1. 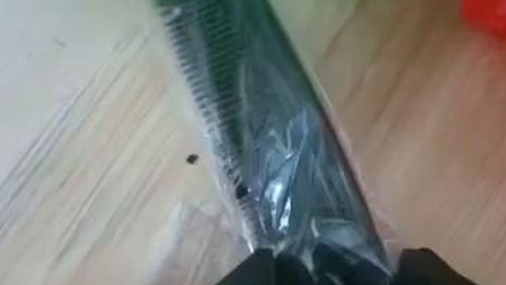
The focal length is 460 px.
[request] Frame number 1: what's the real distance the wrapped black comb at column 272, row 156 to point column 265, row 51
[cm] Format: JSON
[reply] {"result_cm": 2.7}
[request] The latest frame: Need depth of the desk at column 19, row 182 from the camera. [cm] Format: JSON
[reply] {"result_cm": 11.7}
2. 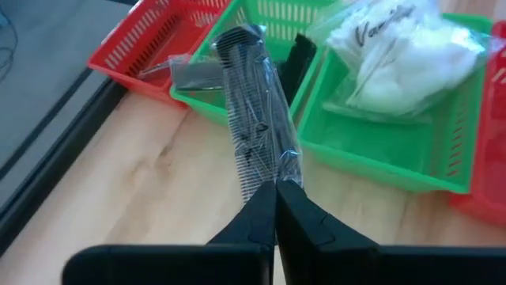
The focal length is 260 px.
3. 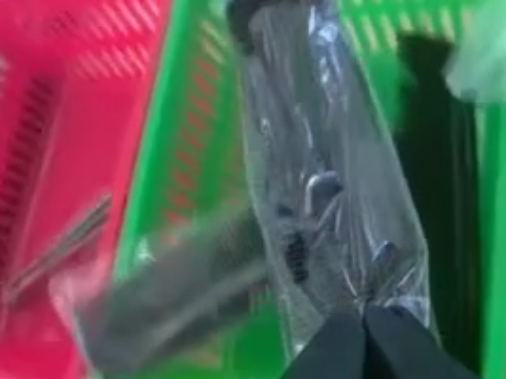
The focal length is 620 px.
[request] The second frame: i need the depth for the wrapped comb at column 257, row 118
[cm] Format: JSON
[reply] {"result_cm": 12.5}
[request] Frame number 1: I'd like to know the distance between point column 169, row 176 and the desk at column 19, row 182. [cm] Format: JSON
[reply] {"result_cm": 3.7}
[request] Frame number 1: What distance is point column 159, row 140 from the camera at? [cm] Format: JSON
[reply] {"result_cm": 11.5}
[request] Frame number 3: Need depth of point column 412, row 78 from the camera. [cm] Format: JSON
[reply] {"result_cm": 20.2}
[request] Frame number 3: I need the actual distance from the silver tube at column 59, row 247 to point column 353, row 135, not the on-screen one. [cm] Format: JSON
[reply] {"result_cm": 18.3}
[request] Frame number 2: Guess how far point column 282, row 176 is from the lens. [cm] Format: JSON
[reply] {"result_cm": 11.1}
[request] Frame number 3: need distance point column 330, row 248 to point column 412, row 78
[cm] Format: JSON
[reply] {"result_cm": 10.6}
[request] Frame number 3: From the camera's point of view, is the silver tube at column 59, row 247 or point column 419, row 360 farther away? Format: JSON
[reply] {"result": "silver tube at column 59, row 247"}
